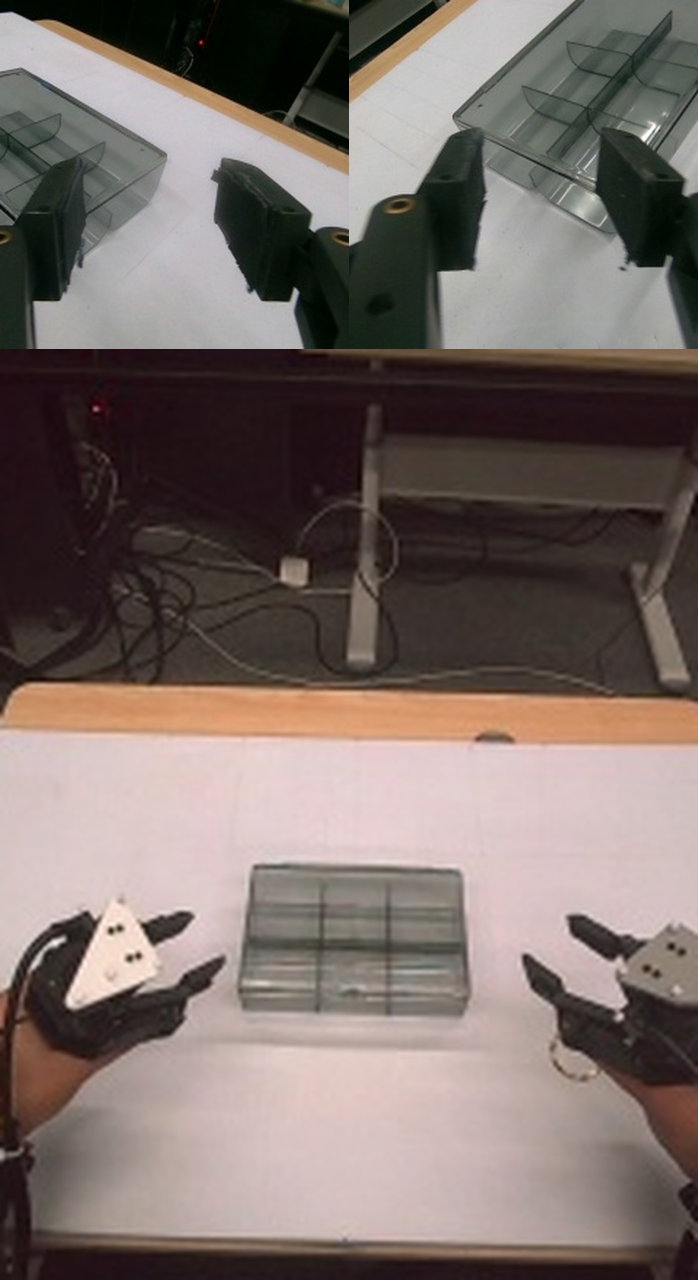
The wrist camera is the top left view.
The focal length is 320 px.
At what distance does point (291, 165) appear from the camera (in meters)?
0.379

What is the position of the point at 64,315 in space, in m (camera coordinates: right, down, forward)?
(-0.064, 0.083, 0.177)

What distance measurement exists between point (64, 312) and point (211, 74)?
195.4 cm

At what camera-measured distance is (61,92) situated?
0.932ft

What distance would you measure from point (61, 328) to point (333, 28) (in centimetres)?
108.1

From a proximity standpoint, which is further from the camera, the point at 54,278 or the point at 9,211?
the point at 9,211

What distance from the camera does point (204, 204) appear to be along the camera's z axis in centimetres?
28.7

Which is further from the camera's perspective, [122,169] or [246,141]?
[246,141]

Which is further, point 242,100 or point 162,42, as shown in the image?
point 242,100

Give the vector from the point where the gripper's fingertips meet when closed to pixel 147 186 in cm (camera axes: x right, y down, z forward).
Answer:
(-1.3, 0.1, 13.1)

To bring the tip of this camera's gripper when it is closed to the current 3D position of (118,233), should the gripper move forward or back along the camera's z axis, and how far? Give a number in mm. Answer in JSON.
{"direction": "forward", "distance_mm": 123}

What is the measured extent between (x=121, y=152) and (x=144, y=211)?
5.5 centimetres

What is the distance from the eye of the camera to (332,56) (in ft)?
4.820

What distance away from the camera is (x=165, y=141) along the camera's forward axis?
1.148ft

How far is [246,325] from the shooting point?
0.688 ft

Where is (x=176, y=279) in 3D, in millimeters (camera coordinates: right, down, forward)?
(1, 72, 219)

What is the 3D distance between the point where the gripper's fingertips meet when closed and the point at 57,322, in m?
0.114

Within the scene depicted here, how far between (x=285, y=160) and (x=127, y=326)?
0.272 meters

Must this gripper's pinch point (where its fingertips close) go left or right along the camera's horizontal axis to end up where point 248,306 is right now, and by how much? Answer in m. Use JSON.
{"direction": "right", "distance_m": 0.057}

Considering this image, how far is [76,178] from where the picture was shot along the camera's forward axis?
0.086m

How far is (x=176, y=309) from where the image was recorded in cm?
20.2

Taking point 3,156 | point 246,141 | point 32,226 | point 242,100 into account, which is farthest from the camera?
point 242,100

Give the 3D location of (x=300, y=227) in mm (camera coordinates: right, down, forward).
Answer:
(29, 12, 78)

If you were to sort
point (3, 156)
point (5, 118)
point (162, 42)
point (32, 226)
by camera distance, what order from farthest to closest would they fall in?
point (162, 42) → point (5, 118) → point (3, 156) → point (32, 226)

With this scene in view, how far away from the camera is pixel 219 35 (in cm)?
190.3

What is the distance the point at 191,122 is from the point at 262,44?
142.0 centimetres

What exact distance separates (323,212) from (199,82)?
1.872 metres
